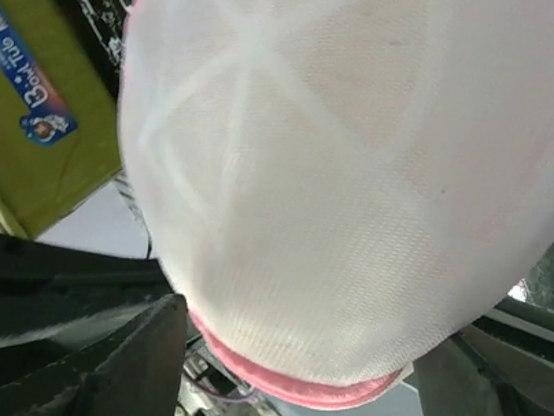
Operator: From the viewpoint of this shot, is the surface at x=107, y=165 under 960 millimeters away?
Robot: Yes
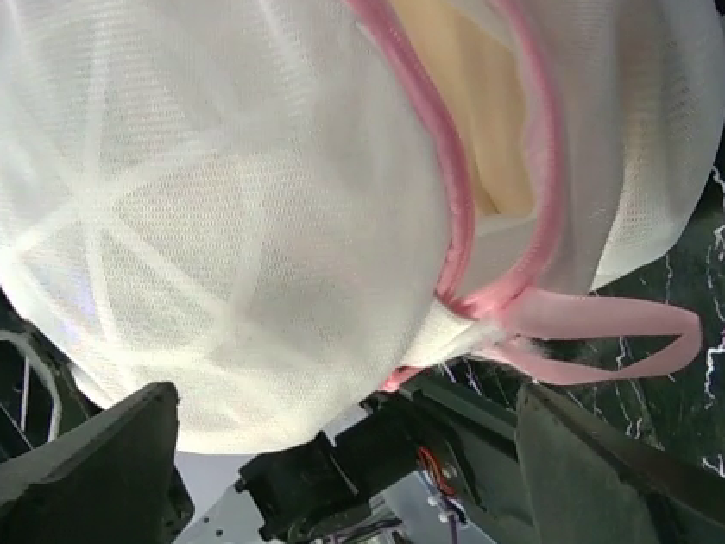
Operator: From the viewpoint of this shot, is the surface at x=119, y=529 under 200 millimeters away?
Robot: Yes
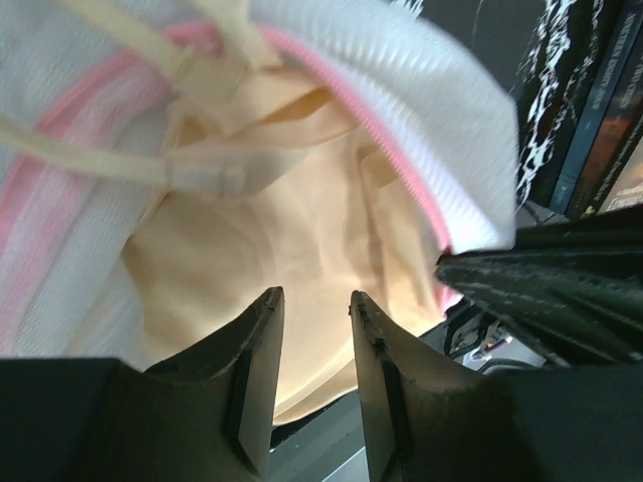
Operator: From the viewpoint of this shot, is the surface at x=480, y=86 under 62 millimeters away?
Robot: No
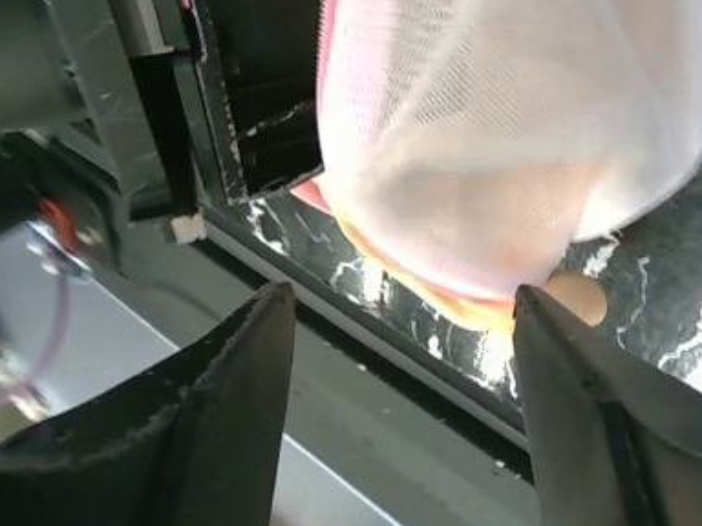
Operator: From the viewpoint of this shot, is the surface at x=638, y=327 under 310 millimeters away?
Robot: Yes
